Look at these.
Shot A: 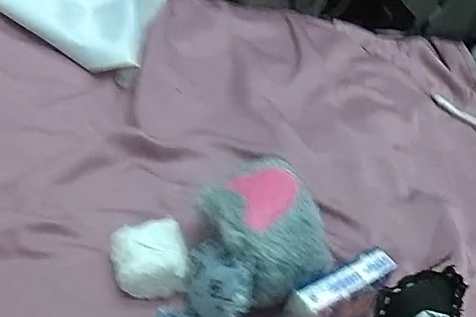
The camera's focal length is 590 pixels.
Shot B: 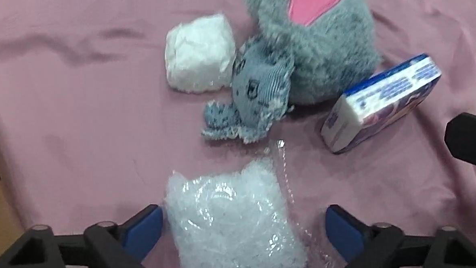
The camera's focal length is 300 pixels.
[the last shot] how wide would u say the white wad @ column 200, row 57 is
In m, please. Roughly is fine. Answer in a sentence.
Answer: The breadth of the white wad @ column 200, row 57 is about 0.04 metres.
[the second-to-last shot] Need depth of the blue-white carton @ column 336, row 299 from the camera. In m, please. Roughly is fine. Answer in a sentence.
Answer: By my estimate, the blue-white carton @ column 336, row 299 is 0.32 metres from the camera.
